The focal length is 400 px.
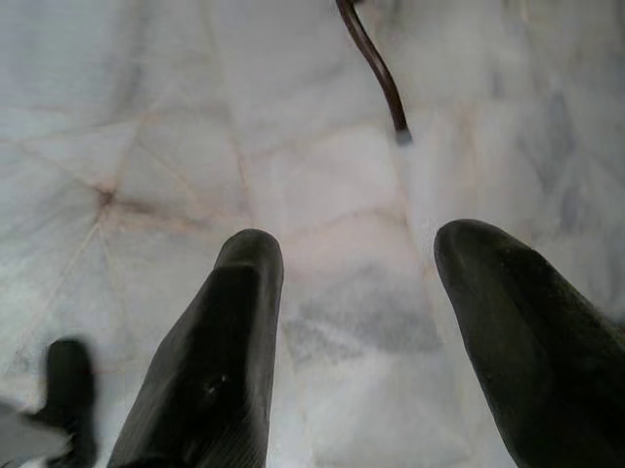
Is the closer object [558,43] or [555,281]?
[555,281]

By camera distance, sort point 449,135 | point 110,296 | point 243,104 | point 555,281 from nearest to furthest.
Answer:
1. point 555,281
2. point 110,296
3. point 243,104
4. point 449,135

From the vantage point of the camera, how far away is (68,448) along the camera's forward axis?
50.7 centimetres

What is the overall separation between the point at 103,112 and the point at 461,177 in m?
0.64

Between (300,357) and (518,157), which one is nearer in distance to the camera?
(300,357)

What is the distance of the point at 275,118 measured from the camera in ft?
2.19

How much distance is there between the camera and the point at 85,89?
630 mm

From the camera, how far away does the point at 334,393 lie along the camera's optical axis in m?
0.63

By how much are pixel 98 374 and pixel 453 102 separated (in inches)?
30.73

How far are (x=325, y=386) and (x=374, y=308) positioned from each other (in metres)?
0.15

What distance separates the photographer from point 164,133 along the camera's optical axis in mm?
640

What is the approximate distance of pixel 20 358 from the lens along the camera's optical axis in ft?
1.88

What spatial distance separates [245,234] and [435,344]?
638 millimetres

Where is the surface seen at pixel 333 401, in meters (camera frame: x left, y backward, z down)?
(-0.027, -0.631, 0.275)

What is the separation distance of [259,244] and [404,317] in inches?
24.18

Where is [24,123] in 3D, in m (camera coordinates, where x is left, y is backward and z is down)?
(0.462, -0.612, -0.170)

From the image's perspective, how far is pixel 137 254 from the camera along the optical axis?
2.002ft

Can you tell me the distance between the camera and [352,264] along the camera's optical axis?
2.165ft

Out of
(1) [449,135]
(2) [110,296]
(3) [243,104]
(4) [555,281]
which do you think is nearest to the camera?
(4) [555,281]

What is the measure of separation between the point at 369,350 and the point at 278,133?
0.40 m

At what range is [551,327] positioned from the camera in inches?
2.40

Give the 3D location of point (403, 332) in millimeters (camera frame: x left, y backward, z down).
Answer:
(-146, -659, 172)
